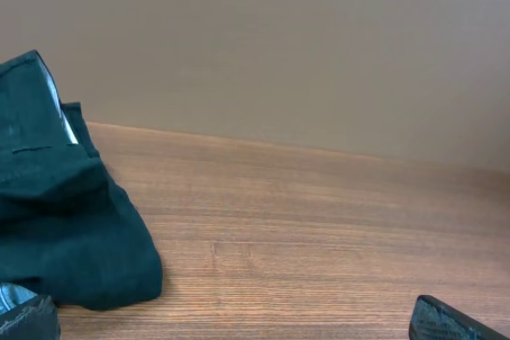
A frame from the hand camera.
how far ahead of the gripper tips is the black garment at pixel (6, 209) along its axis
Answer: 144mm
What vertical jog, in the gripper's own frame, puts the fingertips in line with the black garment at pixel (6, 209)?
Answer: down: 53mm
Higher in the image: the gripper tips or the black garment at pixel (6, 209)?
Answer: the black garment at pixel (6, 209)
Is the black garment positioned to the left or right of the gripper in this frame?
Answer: left
